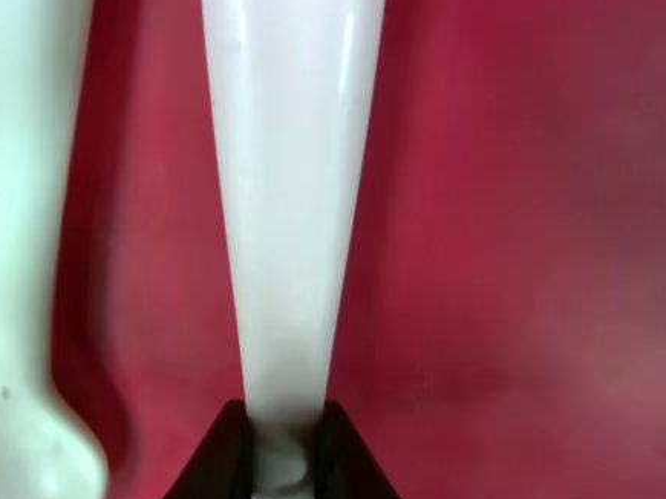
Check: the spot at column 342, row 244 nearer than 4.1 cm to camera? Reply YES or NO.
NO

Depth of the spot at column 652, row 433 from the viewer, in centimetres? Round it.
The spot at column 652, row 433 sits about 11 cm away.

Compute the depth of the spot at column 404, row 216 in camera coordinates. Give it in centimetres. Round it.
Around 9 cm.

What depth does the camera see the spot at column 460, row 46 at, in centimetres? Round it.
Depth: 7 cm.

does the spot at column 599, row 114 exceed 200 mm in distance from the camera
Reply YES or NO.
NO

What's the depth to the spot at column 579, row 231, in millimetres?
The camera is 88 mm from the spot at column 579, row 231.

